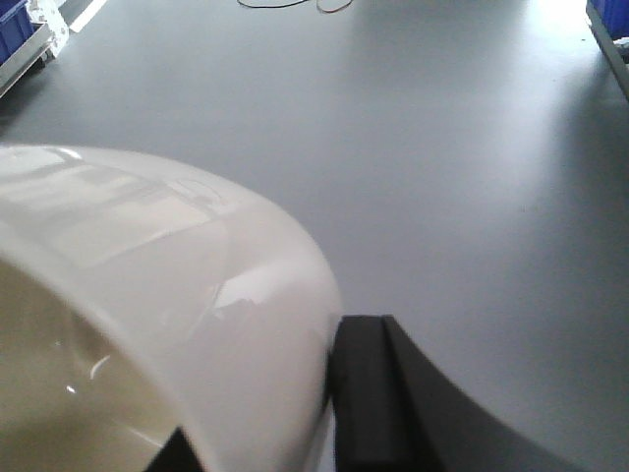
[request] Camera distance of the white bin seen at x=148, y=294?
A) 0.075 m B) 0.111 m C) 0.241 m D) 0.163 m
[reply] A
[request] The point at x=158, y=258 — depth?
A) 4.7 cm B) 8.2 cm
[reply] B
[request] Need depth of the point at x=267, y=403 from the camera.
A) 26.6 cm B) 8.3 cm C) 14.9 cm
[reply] B
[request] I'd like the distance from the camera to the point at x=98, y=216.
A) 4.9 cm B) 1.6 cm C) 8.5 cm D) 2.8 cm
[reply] C
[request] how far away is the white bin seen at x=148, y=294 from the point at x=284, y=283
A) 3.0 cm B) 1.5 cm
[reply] A
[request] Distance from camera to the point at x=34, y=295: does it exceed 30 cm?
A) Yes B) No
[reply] B
